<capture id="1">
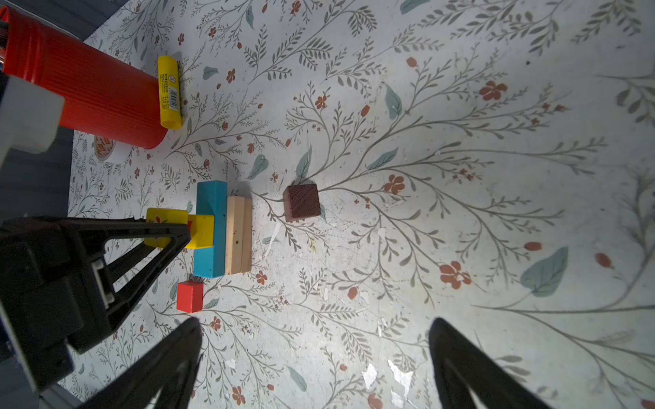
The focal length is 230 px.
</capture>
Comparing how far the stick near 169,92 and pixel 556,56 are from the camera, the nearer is pixel 556,56.
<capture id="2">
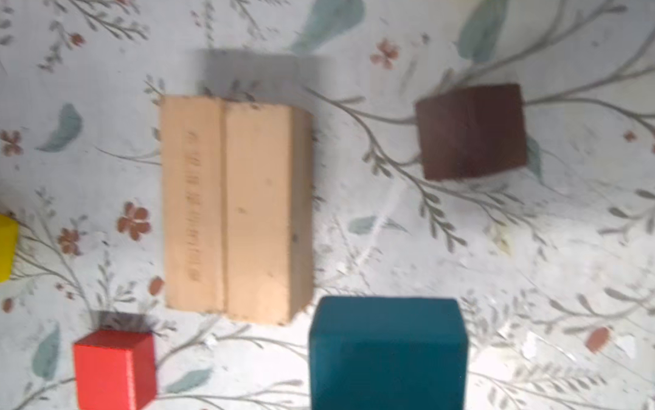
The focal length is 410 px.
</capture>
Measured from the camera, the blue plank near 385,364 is 7 cm away.
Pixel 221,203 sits 15 cm from the camera.
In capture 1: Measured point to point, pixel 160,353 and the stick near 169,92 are 35 cm apart.
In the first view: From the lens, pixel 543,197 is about 15 cm away.
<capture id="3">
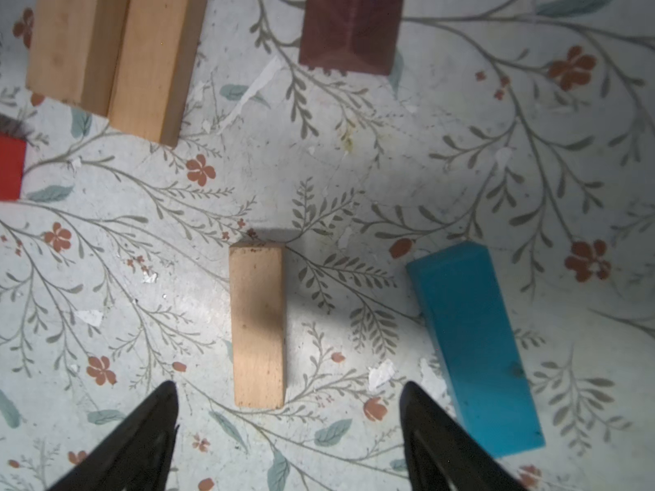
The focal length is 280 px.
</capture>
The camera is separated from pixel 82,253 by 13 cm.
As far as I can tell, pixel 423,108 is 13 cm from the camera.
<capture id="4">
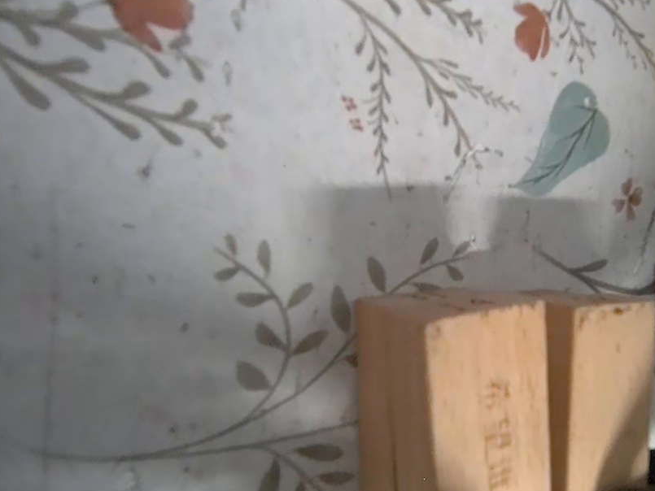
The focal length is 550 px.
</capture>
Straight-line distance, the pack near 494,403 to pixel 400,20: 7 cm.
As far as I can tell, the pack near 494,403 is 9 cm from the camera.
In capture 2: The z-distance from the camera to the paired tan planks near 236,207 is 15 cm.
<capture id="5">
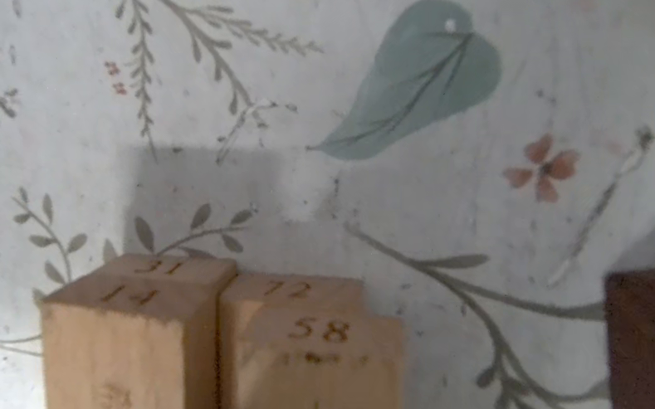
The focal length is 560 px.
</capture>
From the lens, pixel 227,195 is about 11 cm away.
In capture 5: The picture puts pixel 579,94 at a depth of 9 cm.
